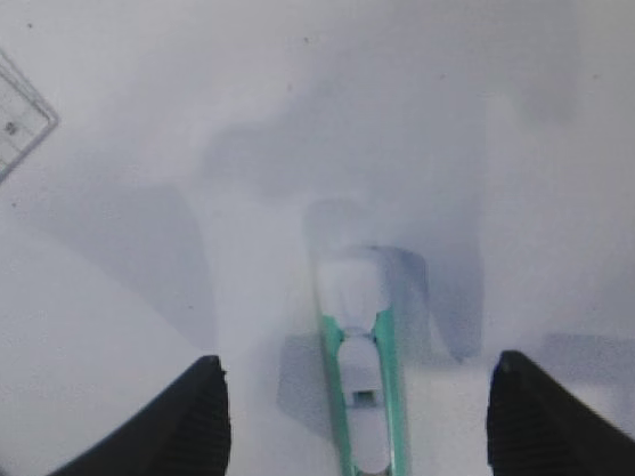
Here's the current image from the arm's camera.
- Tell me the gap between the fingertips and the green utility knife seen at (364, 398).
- It measures 0.008 meters.
